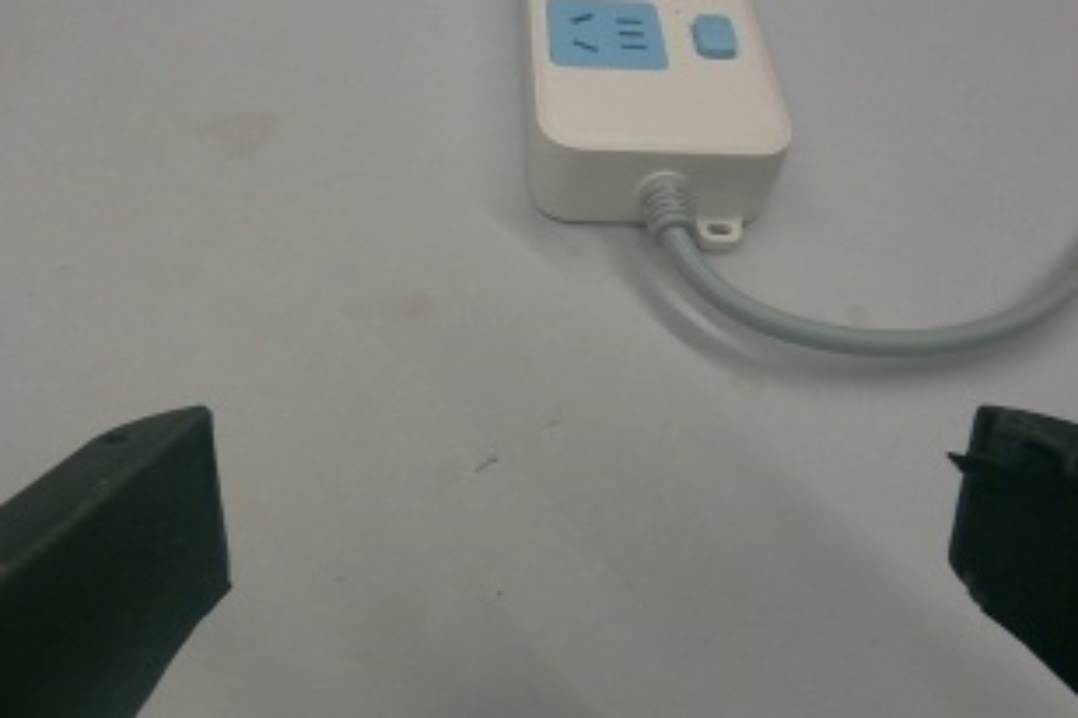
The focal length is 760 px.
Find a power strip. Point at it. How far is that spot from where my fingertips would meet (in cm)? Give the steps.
Where the fingertips would meet: at (580, 428), depth ≈ 11.2 cm
Power strip: at (659, 99), depth ≈ 21.0 cm
Ahead = object depth − fingertip depth = 21.0 − 11.2 = 9.8 cm
Right of the fingertips ≈ 3.0 cm
Down from the fingertips ≈ -8.5 cm
Straight-line distance = √(ahead² + right² + down²) = √(9.8² + 3.0² + (-8.5)²) = 13.3 cm
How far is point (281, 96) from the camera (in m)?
0.25
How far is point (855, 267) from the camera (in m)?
0.22
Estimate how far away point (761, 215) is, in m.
0.23
